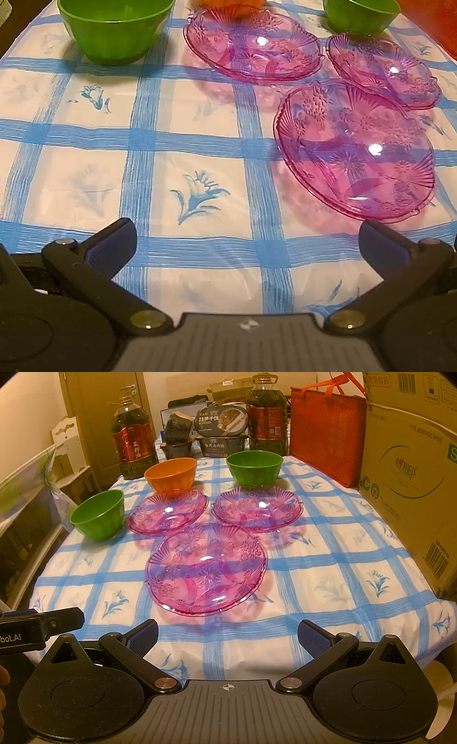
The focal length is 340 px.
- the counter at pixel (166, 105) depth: 0.357 metres
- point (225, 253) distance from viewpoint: 0.271 metres
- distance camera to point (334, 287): 0.262 metres
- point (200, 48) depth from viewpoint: 0.409 metres
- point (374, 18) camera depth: 0.461 metres
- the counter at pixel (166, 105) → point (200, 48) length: 0.107 metres
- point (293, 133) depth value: 0.360 metres
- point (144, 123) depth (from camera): 0.336 metres
